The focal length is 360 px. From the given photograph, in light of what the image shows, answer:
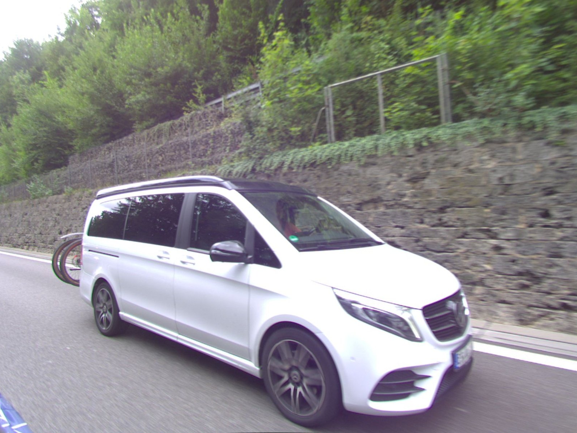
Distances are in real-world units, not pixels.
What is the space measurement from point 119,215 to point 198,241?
1597mm

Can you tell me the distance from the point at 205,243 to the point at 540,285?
428 cm

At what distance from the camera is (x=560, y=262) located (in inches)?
184

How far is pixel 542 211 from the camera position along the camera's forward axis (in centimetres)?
495

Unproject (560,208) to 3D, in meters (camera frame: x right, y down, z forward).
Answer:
(3.52, -0.10, 4.80)

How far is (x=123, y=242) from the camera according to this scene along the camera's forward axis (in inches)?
177

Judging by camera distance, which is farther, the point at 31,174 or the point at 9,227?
the point at 31,174

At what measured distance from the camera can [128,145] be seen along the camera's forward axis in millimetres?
16542

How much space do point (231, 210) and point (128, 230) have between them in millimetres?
1438

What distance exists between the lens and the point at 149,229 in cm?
405

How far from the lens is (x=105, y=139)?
61.0ft

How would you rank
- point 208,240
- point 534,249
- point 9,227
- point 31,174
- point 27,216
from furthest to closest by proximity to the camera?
point 31,174 > point 9,227 > point 27,216 > point 534,249 > point 208,240

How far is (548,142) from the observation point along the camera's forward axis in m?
5.14

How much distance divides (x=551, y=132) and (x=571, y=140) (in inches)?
9.8

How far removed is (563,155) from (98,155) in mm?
19438

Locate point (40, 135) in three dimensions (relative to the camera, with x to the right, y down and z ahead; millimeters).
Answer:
(-15358, -4867, 21673)

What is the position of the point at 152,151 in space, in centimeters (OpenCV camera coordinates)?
(-545, -253, 1415)

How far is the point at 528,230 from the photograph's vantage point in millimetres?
4981

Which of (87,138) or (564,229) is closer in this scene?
(564,229)

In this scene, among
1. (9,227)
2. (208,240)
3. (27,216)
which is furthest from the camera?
(9,227)

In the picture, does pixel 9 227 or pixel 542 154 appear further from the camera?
pixel 9 227

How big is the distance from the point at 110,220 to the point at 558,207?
19.4 ft

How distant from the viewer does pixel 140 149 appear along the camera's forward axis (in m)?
15.5
